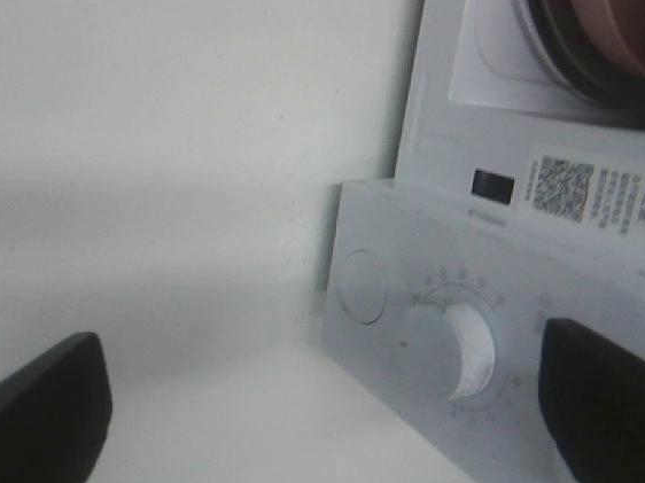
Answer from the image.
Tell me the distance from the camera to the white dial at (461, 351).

About 21.1 centimeters.

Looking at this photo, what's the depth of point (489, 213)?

About 24.0 centimeters.

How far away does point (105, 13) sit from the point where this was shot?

About 21.4 centimeters.

